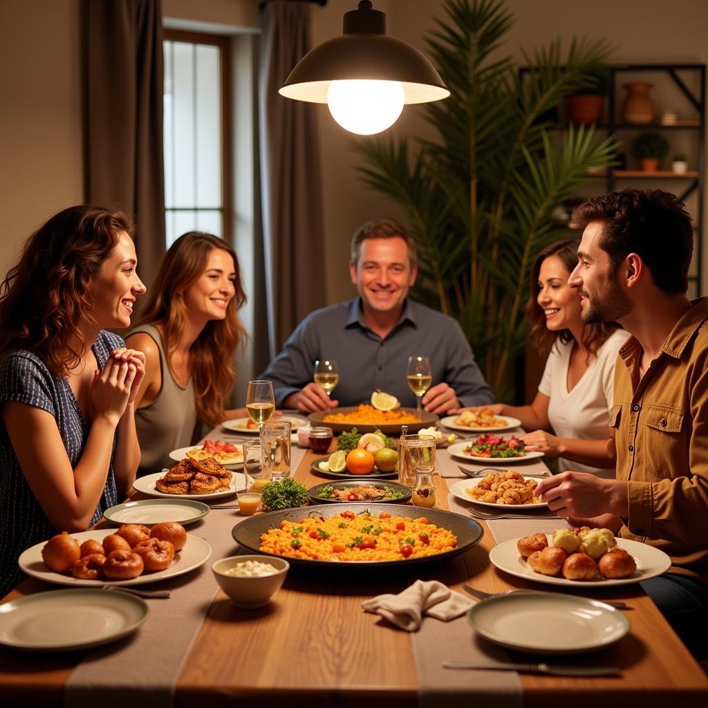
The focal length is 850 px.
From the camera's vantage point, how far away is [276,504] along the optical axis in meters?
1.92

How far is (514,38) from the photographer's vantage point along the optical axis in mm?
5742

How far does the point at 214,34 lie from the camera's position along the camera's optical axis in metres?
5.06

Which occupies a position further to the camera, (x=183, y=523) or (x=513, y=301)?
(x=513, y=301)

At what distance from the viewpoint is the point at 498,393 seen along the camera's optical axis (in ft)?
16.6

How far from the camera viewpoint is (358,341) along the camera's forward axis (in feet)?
12.6

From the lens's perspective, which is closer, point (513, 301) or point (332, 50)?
point (332, 50)

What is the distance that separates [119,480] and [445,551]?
1.21 meters

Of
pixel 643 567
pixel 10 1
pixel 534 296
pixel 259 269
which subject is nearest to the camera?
pixel 643 567

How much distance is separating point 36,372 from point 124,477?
54 cm

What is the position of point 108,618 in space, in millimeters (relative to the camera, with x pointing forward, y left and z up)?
(1302, 377, -406)

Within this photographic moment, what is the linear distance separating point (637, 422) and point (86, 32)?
362 cm

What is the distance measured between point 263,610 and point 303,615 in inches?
2.7

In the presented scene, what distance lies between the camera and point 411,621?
1.31 m

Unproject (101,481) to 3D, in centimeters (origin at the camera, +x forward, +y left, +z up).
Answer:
(196, 58, -29)

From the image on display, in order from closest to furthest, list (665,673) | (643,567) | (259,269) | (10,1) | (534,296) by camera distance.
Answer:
(665,673) → (643,567) → (534,296) → (10,1) → (259,269)

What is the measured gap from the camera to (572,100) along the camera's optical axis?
18.4ft

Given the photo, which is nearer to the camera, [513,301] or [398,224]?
[398,224]

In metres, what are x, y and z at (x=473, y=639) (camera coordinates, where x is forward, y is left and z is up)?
(1.27, -0.18, -0.43)

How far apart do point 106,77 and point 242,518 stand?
128 inches

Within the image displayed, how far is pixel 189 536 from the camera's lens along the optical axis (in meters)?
1.67

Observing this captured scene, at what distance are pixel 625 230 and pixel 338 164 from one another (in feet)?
11.8

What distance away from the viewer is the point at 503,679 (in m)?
1.13
